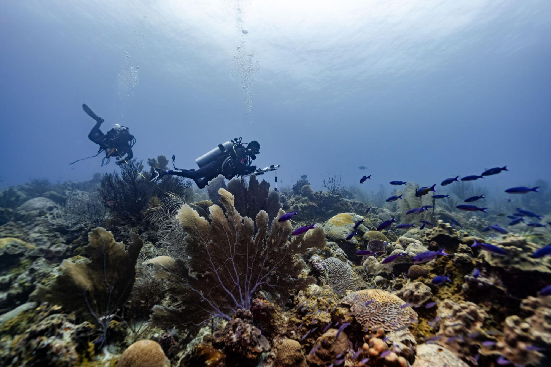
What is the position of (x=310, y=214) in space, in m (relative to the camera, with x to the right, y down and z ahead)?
(1.91, 1.66, 10.33)

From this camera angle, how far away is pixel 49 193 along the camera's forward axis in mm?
15875

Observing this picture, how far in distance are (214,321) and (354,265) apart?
3.56 m

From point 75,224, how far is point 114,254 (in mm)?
5897

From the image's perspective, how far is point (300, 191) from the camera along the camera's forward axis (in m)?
14.8

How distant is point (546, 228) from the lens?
394 inches

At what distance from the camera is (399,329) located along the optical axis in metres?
2.12

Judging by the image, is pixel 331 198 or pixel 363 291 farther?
pixel 331 198

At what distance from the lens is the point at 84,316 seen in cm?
244

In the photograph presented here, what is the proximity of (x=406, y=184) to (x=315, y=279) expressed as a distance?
7.13 meters

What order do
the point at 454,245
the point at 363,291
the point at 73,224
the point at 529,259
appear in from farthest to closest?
the point at 73,224 → the point at 454,245 → the point at 363,291 → the point at 529,259

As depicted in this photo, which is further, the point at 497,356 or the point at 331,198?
the point at 331,198

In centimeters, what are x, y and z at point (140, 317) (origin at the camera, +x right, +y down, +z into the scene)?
(-210, 208, 299)

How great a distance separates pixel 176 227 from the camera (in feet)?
13.9

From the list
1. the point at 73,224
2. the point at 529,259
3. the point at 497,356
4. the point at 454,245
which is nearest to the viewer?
the point at 497,356

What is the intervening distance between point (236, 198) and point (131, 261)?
282cm

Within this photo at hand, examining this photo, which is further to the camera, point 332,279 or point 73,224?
point 73,224

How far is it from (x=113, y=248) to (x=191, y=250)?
1.15 metres

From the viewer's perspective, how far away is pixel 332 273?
396 cm

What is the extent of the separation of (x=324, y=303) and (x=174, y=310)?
78.9 inches

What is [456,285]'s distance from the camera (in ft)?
8.35

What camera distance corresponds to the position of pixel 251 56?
3262cm

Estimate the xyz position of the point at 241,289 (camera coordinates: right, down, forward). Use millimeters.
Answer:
(-515, 1624, 2926)
